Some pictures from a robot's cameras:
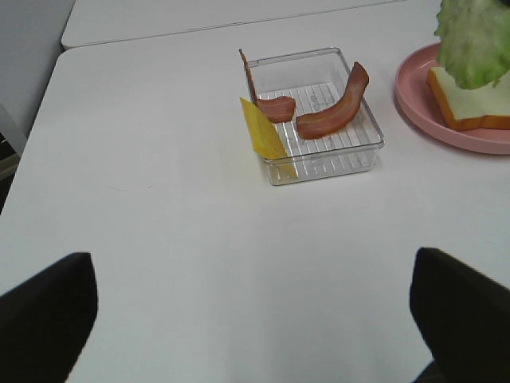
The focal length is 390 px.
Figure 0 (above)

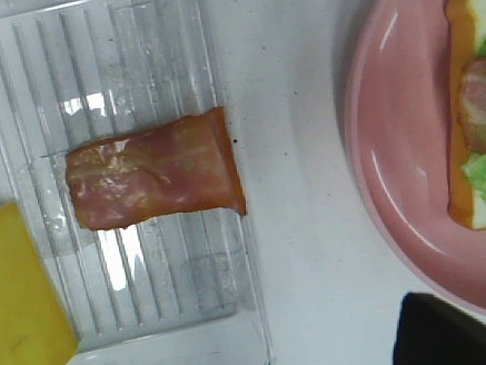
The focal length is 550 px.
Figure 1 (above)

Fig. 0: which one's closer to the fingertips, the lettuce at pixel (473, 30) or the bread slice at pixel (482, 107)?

the lettuce

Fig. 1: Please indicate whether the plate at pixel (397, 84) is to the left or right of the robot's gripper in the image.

right

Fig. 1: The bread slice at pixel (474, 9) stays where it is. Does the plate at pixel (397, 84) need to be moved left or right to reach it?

right

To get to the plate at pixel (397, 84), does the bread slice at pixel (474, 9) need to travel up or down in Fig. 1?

down

